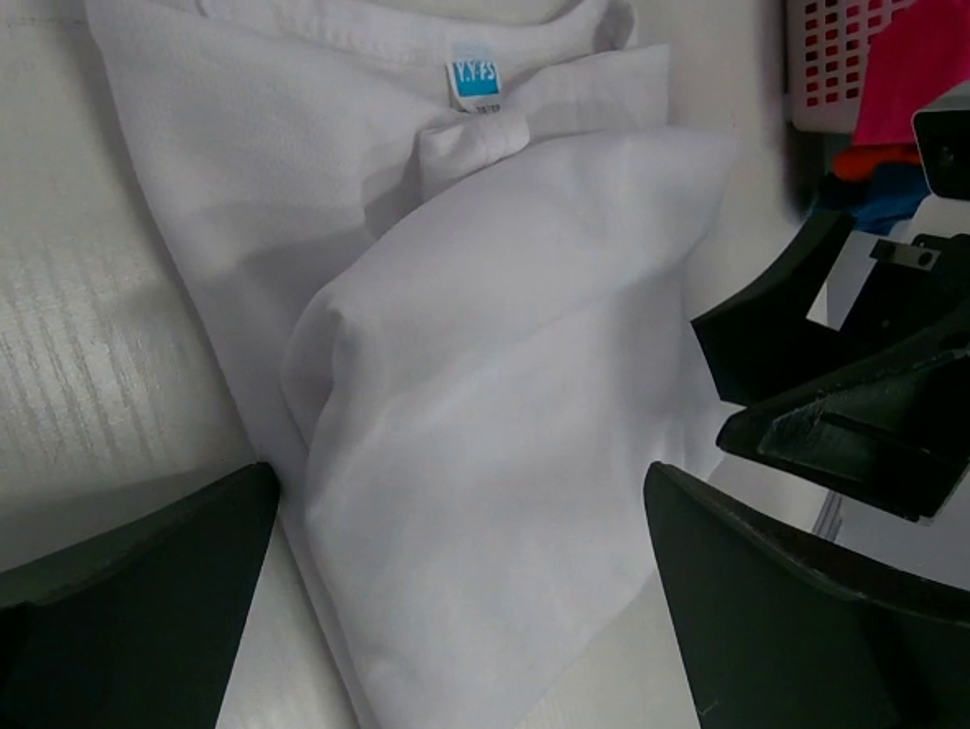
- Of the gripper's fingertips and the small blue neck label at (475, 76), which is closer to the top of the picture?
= the small blue neck label at (475, 76)
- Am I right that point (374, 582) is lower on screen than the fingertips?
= yes
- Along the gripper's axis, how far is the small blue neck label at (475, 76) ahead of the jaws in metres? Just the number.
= 0.122
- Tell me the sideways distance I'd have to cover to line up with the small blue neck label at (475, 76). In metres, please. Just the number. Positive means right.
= 0.006
